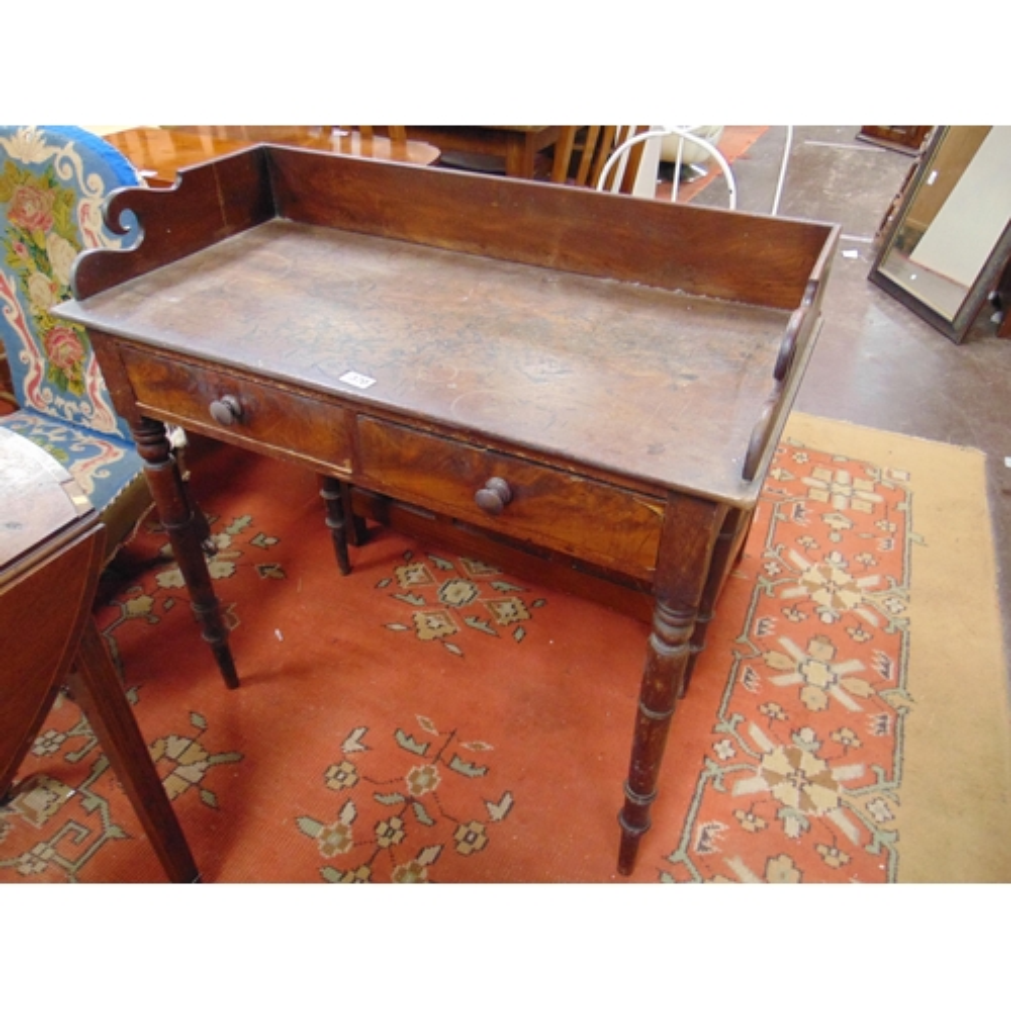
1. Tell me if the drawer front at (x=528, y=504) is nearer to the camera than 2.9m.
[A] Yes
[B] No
[A]
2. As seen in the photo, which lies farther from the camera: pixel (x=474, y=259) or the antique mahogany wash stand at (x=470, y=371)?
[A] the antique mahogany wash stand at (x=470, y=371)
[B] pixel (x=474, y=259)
[B]
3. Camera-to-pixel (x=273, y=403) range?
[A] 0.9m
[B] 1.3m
[B]
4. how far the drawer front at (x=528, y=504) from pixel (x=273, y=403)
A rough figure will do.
0.4m
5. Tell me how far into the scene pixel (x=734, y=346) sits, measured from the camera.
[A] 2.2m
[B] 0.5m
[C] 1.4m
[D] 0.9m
[C]
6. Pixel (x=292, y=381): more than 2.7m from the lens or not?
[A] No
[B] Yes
[A]
